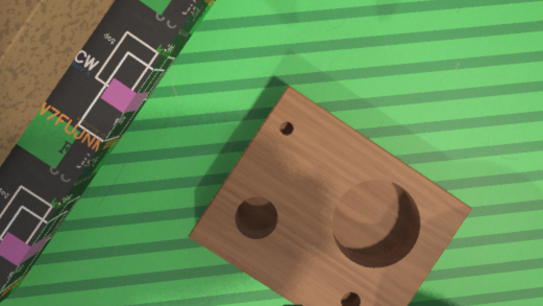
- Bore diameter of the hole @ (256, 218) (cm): 1.5
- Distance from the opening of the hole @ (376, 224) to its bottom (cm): 1.5
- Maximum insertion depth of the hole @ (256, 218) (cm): 1.2
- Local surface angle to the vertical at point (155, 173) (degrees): 90
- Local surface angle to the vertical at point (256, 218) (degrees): 90
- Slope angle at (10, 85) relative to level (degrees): 68
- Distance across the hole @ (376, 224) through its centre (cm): 3.1
